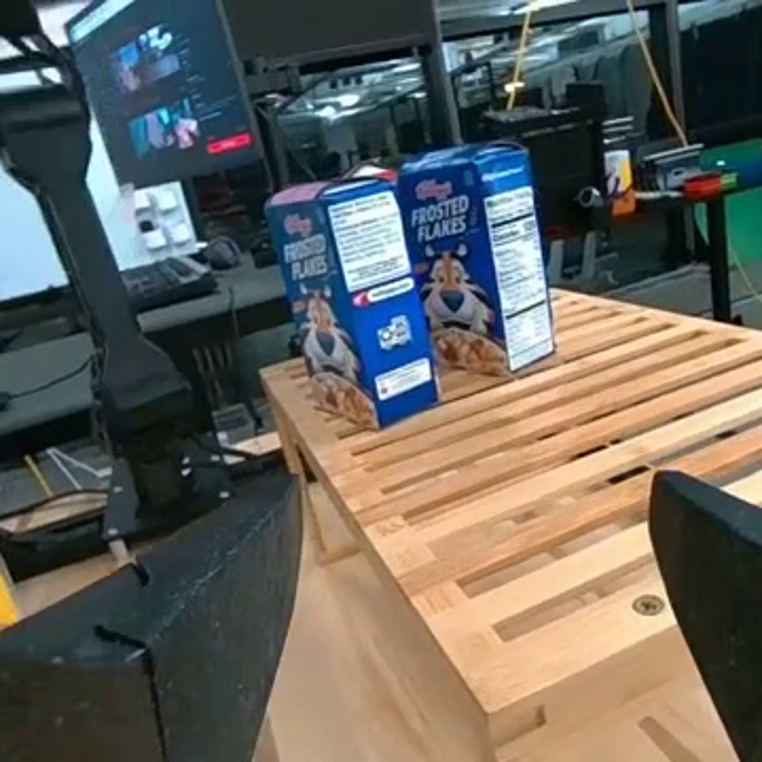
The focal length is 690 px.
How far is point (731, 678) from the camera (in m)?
0.084
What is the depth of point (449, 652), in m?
0.194
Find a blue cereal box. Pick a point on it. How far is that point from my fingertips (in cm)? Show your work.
Where the fingertips would meet: at (490, 497), depth ≈ 10.9 cm
Blue cereal box: at (337, 236), depth ≈ 34.1 cm
Forward = object depth − fingertip depth = 34.1 − 10.9 = 23.2 cm
Right of the fingertips ≈ -5.3 cm
Down from the fingertips ≈ -9.0 cm
Straight-line distance = √(forward² + right² + down²) = √(23.2² + (-5.3)² + (-9.0)²) = 25.4 cm
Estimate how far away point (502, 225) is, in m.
0.382
